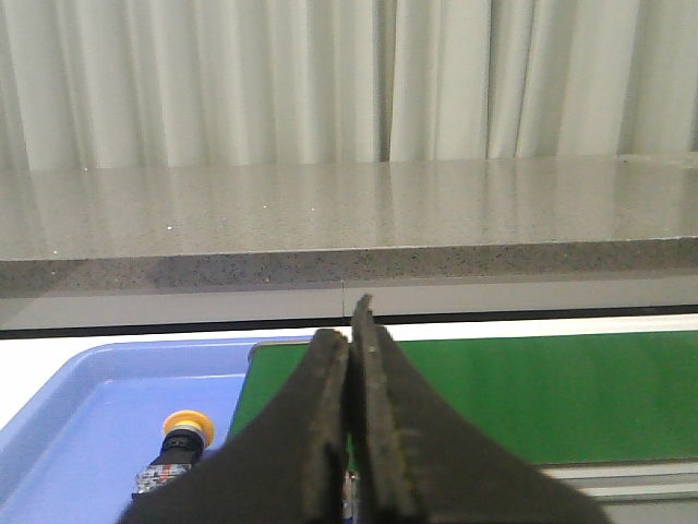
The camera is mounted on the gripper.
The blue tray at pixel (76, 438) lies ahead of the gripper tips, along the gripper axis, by 0.254 meters.
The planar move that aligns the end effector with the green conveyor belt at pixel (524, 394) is 0.121 meters right and 0.154 meters down.
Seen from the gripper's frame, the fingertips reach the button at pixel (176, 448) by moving 0.115 meters left, 0.191 meters down and 0.201 meters forward.
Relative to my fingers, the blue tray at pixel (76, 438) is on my left.
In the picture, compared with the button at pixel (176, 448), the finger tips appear higher.
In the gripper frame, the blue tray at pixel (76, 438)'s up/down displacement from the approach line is 0.226 meters down.
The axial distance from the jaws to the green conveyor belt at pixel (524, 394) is 0.207 meters.
